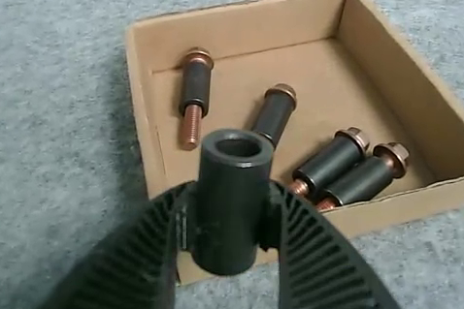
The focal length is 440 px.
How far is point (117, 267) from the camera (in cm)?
8.8
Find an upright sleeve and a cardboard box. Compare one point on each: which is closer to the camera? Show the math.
Upright sleeve: pixel (232, 197), depth ≈ 11.1 cm
Cardboard box: pixel (397, 90), depth ≈ 25.9 cm
Comparison: 11.1 < 25.9
Answer: upright sleeve
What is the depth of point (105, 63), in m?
0.30
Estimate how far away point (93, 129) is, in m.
0.26
